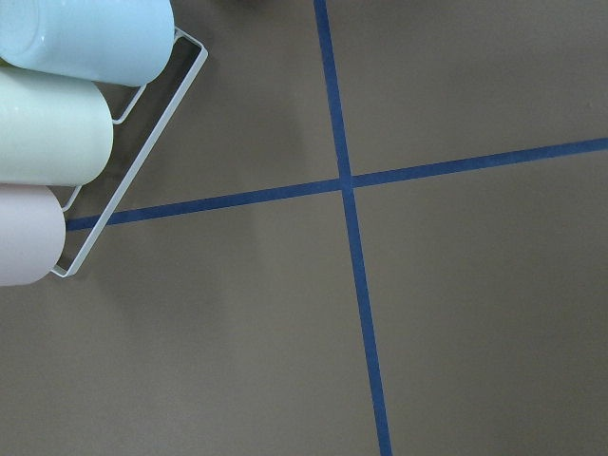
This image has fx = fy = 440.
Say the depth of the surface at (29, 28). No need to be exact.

roughly 0.22 m

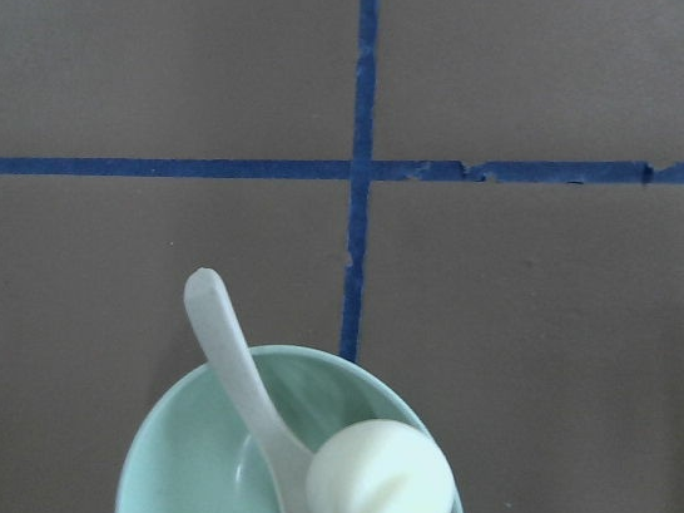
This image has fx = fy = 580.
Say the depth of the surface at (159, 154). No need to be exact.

roughly 0.31 m

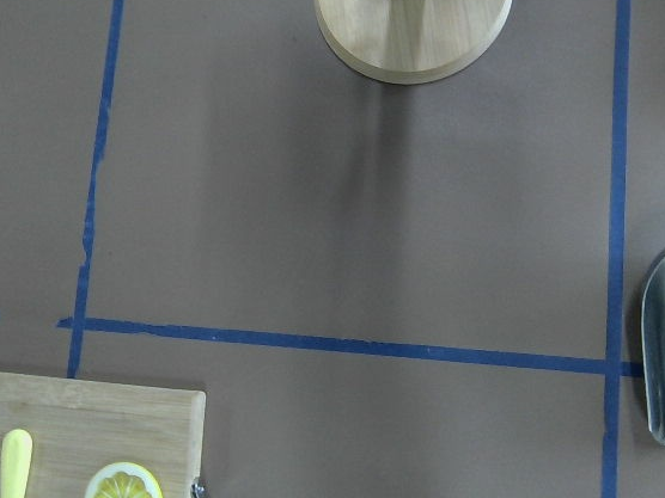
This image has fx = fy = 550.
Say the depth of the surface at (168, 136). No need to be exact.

roughly 0.45 m

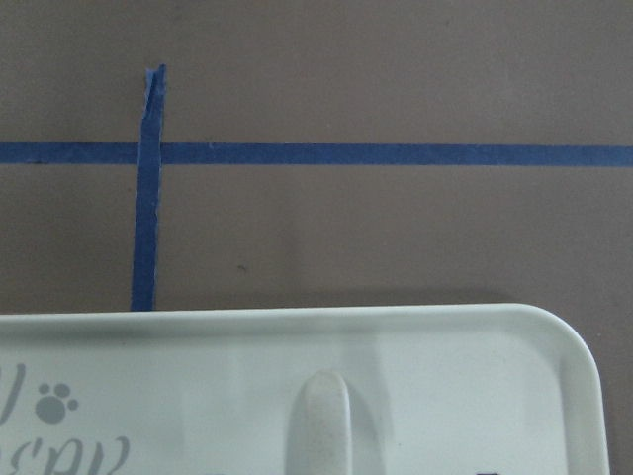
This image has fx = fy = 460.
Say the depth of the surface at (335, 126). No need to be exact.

roughly 0.21 m

